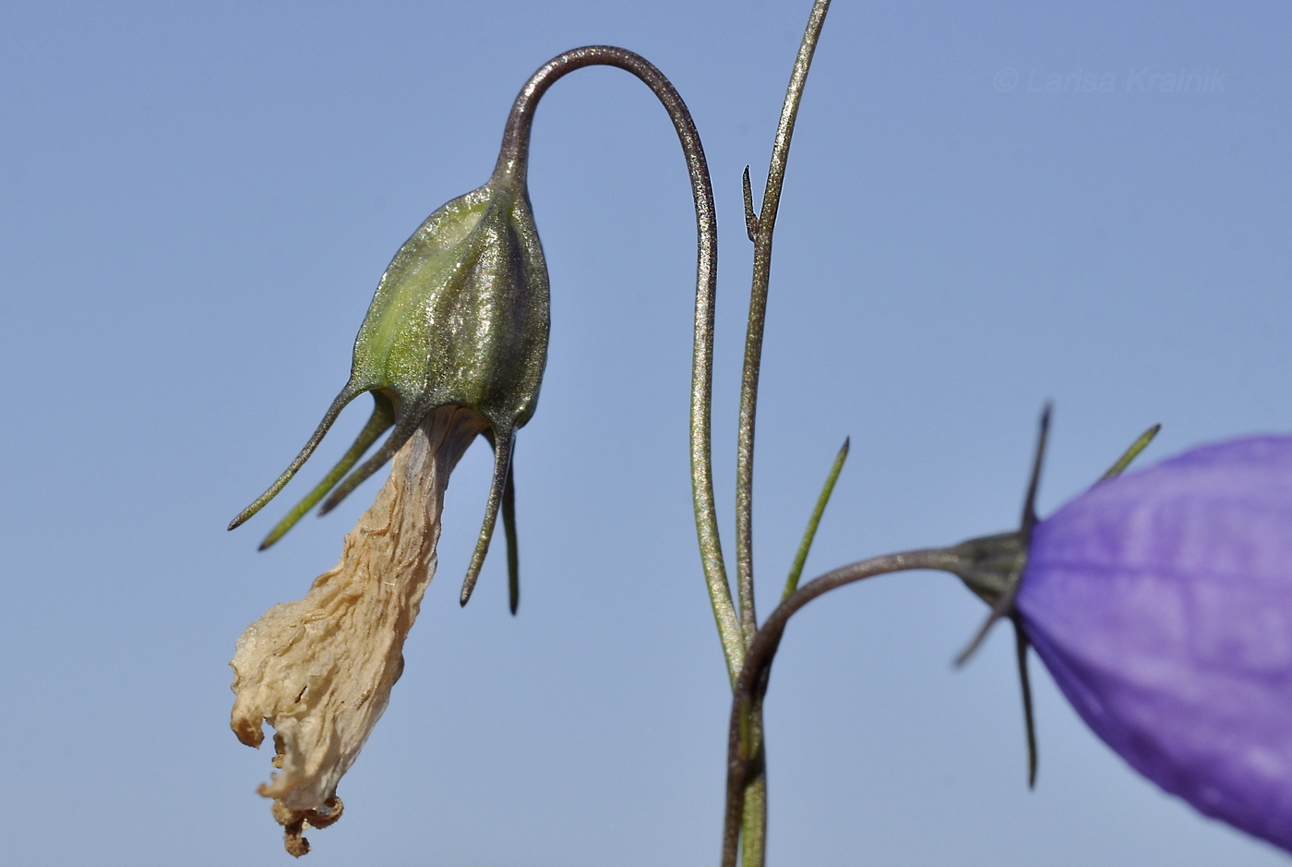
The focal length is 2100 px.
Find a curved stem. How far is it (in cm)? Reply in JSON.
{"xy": [701, 298], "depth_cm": 7.3}
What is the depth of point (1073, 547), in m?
0.058
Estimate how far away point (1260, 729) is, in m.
0.054
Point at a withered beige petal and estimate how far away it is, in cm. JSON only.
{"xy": [348, 632], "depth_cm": 7.0}
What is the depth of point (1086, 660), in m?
0.057
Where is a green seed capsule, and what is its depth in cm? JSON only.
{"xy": [446, 345], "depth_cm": 7.0}
